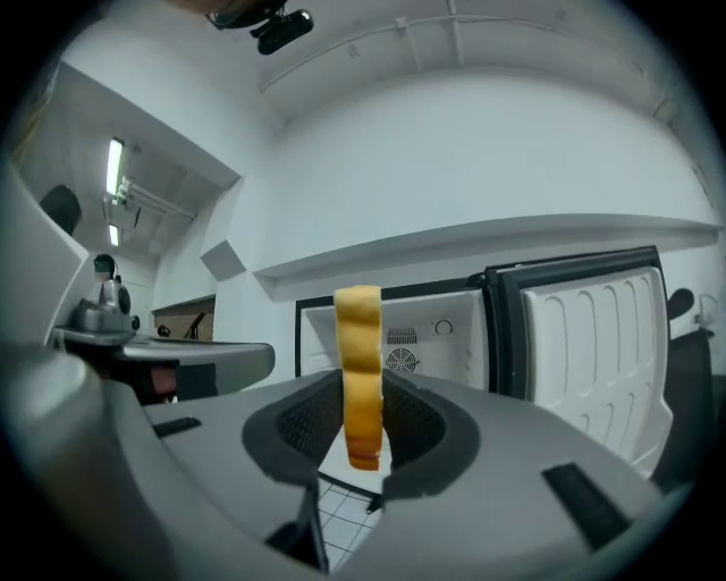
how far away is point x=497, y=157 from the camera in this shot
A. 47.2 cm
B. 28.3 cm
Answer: A
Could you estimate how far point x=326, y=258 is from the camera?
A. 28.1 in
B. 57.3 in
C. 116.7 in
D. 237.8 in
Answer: A
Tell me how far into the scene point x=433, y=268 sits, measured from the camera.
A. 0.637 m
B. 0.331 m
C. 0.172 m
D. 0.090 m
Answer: A
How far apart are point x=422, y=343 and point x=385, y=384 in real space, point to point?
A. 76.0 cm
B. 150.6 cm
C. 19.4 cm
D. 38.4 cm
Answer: D
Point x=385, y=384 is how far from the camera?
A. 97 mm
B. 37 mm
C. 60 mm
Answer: A
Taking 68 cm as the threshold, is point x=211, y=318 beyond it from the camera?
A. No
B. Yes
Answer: B
